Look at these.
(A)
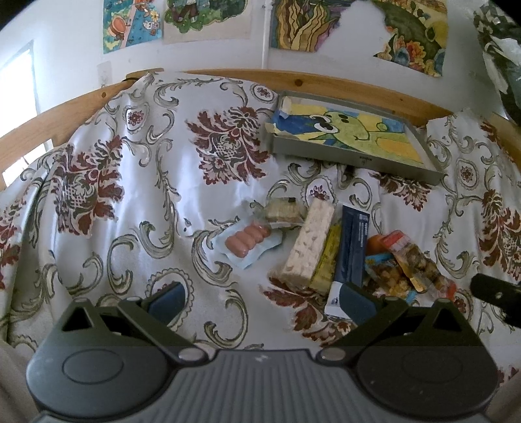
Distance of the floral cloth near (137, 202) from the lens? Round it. roughly 31 centimetres
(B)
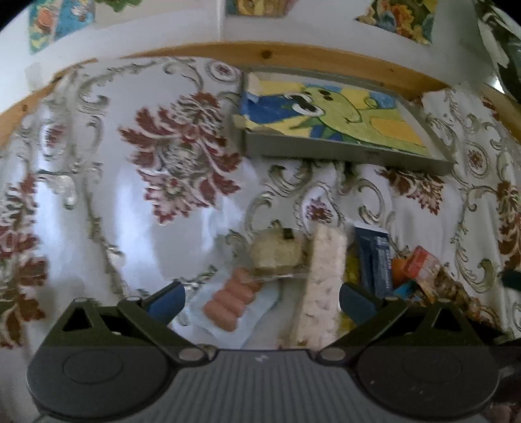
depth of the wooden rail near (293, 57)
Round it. roughly 40 centimetres
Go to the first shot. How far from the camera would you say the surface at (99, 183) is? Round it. roughly 28 centimetres
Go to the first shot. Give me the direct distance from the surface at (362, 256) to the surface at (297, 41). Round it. roughly 58 centimetres
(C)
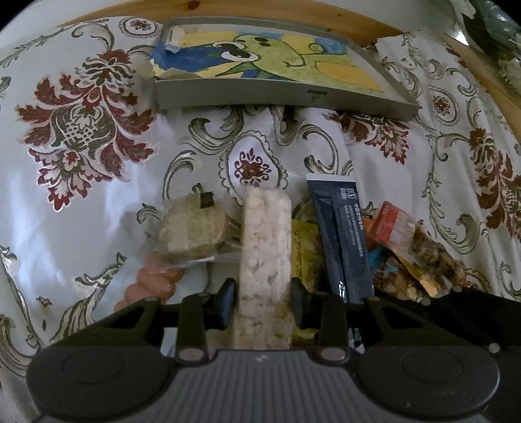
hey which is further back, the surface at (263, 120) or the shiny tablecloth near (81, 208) the surface at (263, 120)
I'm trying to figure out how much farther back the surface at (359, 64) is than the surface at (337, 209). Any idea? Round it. roughly 17 centimetres
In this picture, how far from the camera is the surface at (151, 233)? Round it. roughly 19 centimetres
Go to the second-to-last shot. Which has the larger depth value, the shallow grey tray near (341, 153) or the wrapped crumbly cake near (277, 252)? the shallow grey tray
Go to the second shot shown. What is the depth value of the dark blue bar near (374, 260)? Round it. roughly 23 centimetres
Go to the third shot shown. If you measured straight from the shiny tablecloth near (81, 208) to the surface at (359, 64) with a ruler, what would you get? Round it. roughly 49 centimetres
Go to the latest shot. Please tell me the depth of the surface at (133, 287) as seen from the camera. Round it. roughly 15 centimetres
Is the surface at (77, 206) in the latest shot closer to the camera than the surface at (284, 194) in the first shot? yes
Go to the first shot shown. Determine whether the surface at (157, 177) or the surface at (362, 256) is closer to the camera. the surface at (362, 256)
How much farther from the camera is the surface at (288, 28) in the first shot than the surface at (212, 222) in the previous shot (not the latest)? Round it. 22 centimetres
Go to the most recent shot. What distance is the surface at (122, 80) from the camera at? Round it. roughly 19 centimetres
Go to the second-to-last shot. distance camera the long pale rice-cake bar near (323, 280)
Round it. roughly 21 centimetres
